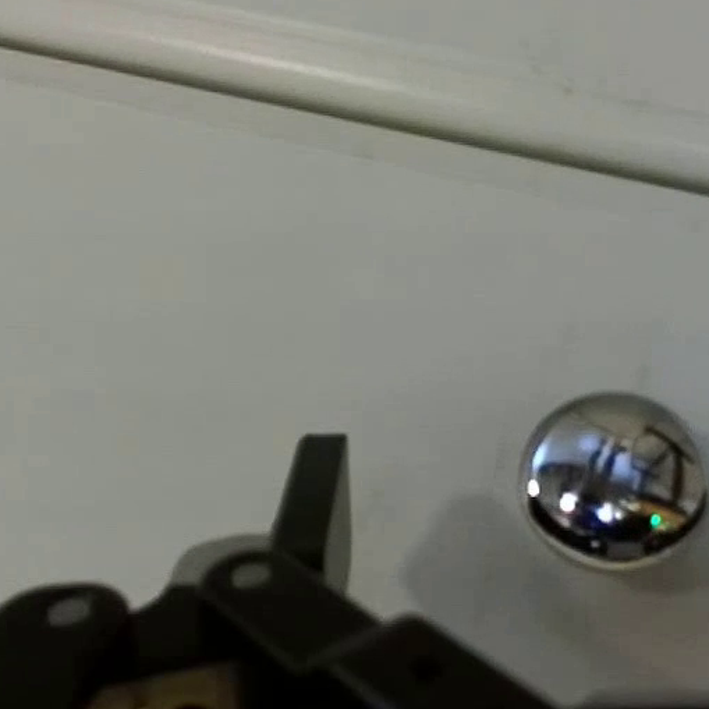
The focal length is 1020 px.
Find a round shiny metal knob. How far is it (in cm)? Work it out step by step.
Position in the image: (612, 460)
Endpoints: (521, 481), (705, 481)
Apparent size = 705 - 521 = 184 px
Physical size ≈ 3.0 cm
Distance from the camera = focal length × physical size / apparent size = 1020 × 3.0 / 184 = 16.6 cm
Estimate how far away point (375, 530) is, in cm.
18.5
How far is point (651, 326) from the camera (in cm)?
19.6
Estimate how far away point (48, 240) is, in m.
0.22
